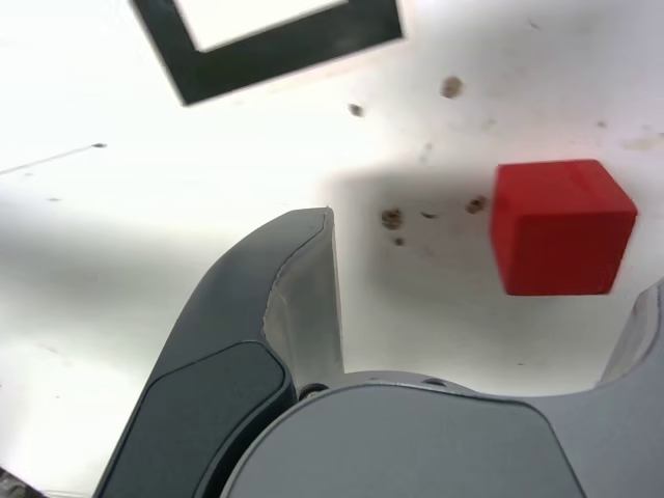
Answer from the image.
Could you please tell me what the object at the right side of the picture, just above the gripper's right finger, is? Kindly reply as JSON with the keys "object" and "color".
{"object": "cube", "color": "red"}
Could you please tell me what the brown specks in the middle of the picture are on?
The brown specks are on the white surface.
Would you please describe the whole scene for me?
A grey gripper with its jaws open reaches in from the bottom of the picture over a white, brightly lit surface marked with brown specks and stains. A red cube rests on the surface towards the right, and part of a black, angular outline around a white area shows at the top.
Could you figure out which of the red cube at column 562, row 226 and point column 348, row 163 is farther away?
Point column 348, row 163 is further away.
